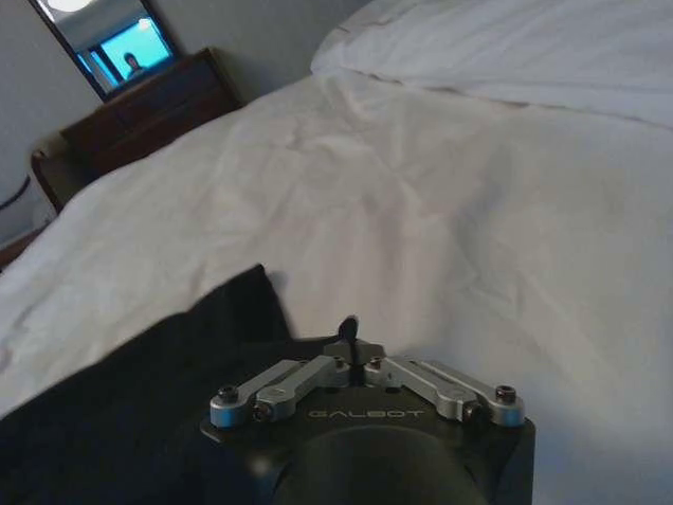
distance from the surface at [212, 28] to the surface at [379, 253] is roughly 333.7cm
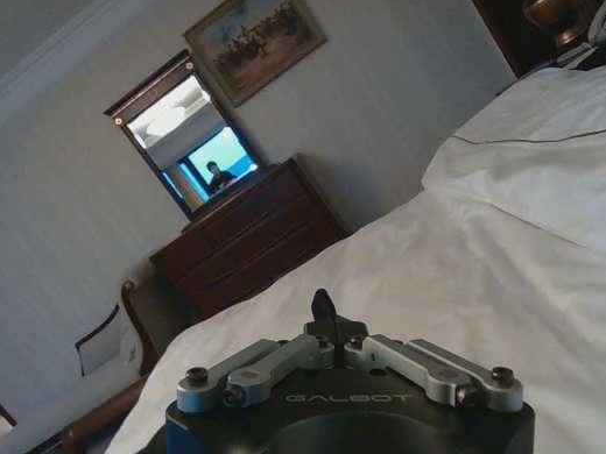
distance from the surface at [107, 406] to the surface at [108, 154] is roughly 218.5cm
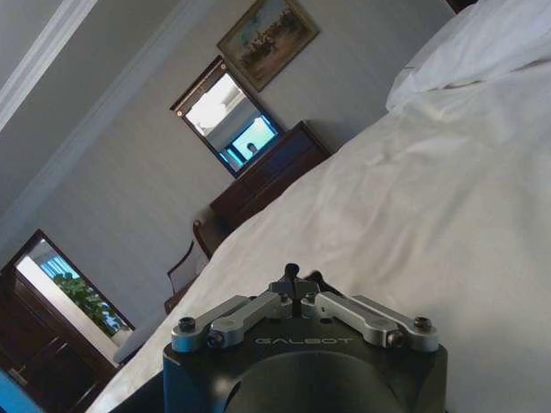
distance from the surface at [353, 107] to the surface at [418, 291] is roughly 331.1cm
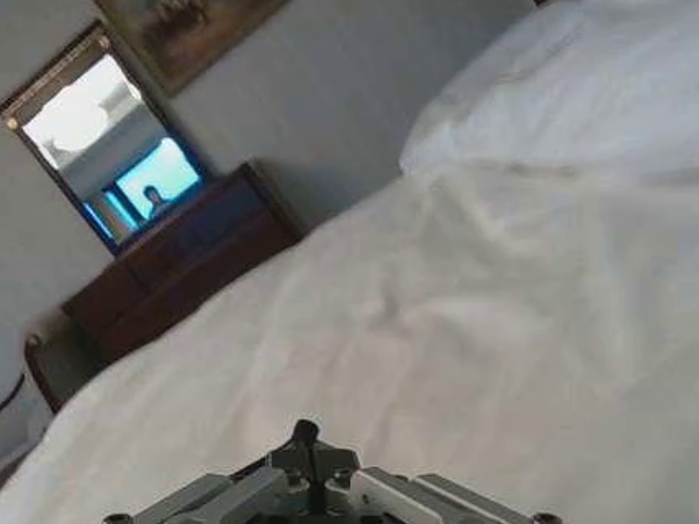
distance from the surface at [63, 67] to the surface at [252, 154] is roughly 105.6cm
